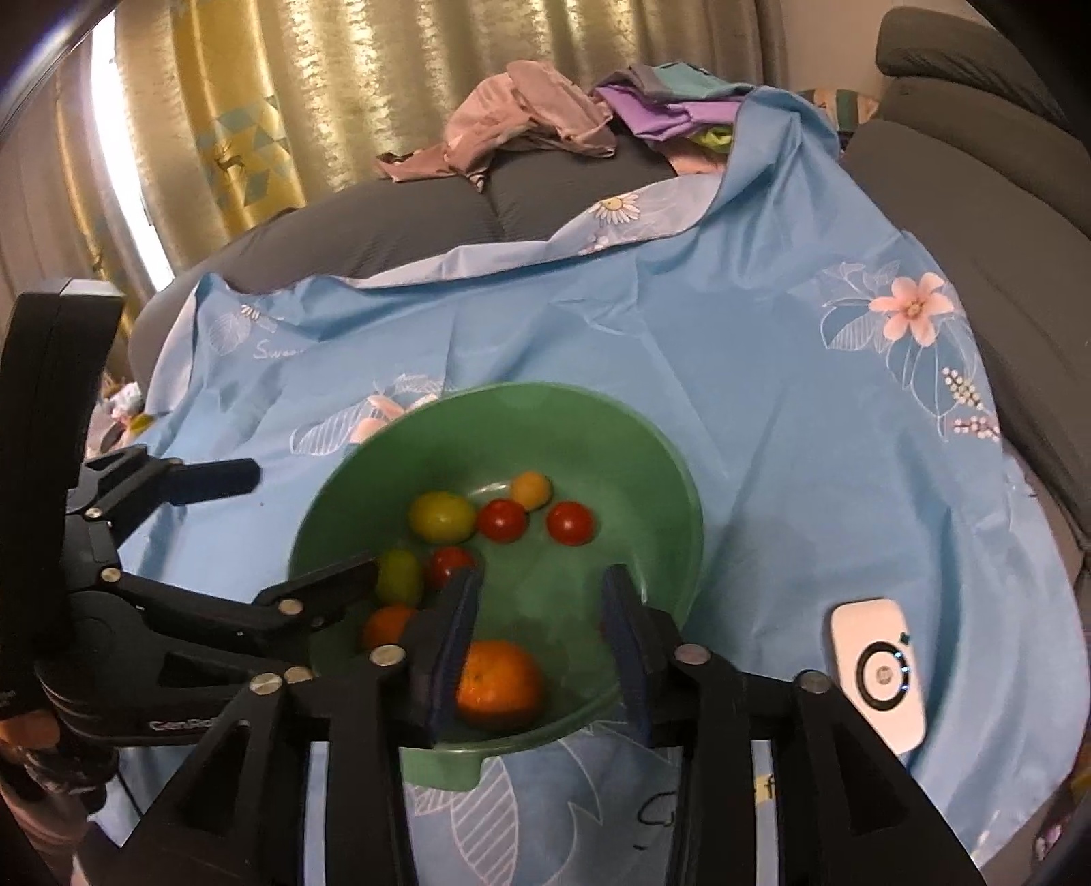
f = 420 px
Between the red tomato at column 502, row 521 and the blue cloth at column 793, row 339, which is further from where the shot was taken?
blue cloth
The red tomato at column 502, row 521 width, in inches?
1.3
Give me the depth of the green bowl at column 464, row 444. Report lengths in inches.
10.6
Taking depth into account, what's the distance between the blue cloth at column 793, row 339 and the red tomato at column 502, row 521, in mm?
369
